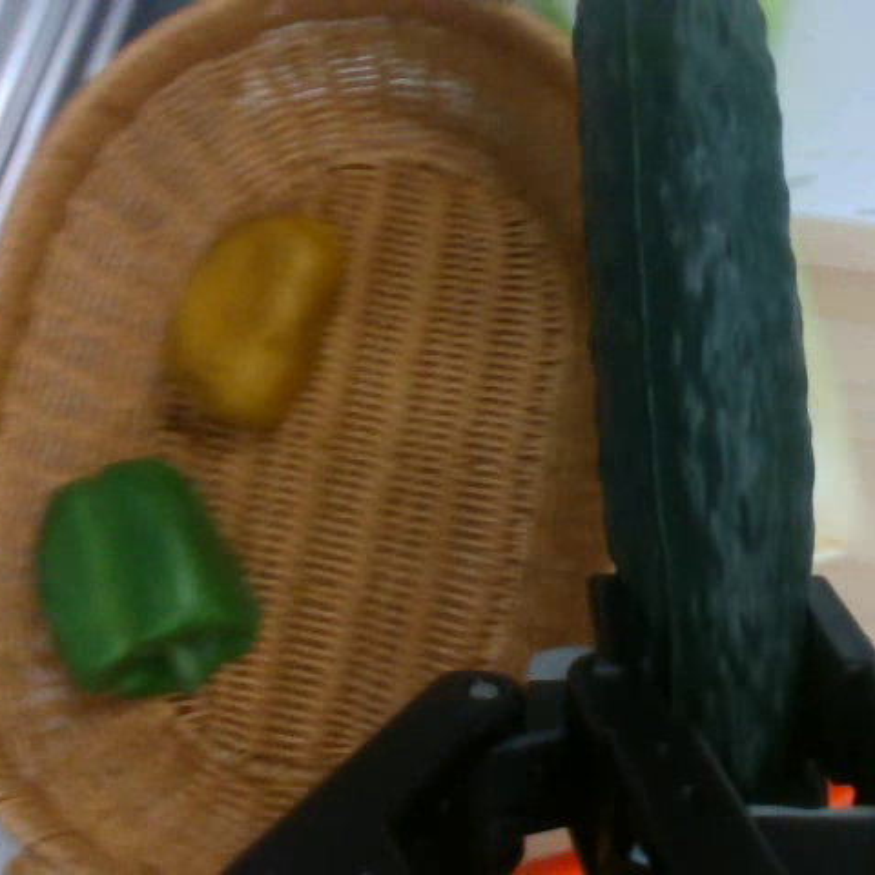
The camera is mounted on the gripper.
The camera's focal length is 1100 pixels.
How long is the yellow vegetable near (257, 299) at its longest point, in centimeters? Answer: I'd put the yellow vegetable near (257, 299) at 8.4 centimeters.
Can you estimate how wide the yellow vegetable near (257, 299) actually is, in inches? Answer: I'd say 2.2 inches.
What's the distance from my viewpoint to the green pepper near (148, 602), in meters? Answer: It's 0.390 meters away.
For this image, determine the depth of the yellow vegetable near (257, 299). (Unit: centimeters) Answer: Depth: 43.4 centimeters.
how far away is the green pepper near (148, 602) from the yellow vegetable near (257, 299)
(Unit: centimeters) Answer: They're about 12.4 centimeters apart.
